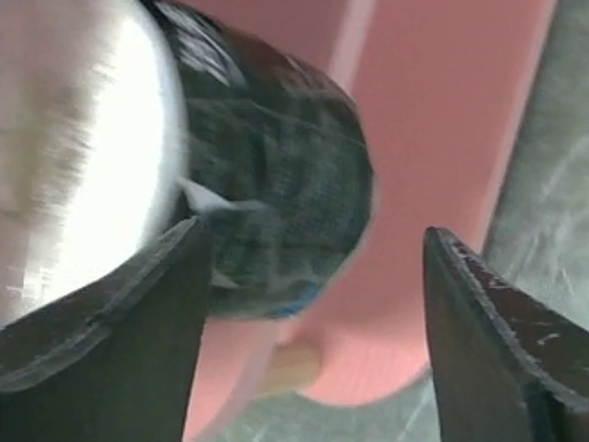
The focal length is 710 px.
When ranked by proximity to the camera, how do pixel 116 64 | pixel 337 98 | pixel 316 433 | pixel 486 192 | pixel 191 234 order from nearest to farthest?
pixel 191 234 → pixel 116 64 → pixel 337 98 → pixel 486 192 → pixel 316 433

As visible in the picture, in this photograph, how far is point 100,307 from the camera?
0.327 feet

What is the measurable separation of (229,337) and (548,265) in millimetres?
206

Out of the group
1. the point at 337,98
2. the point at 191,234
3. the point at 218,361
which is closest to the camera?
the point at 191,234

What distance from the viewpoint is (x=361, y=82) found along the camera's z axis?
45.7 cm

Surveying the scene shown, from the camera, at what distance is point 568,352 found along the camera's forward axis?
0.082 m

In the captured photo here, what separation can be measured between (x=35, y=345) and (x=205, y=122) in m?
0.100

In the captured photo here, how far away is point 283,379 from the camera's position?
44.5 centimetres

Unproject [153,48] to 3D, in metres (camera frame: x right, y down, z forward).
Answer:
(-0.034, -0.042, 0.173)

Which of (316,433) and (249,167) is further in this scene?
(316,433)

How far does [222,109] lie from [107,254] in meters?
0.046

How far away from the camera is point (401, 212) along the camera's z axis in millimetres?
434

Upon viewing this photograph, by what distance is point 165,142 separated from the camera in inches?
6.70

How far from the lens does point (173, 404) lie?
12.3 centimetres

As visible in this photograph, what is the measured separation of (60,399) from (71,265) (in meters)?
0.112

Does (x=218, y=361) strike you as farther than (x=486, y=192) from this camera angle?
No

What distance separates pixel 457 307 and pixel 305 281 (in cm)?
13.2

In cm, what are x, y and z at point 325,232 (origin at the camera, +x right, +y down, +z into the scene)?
(1.0, 0.3, 22.6)

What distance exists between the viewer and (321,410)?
19.66 inches

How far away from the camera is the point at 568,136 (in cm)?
39.7

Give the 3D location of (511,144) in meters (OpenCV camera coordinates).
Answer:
(0.126, -0.045, 0.401)
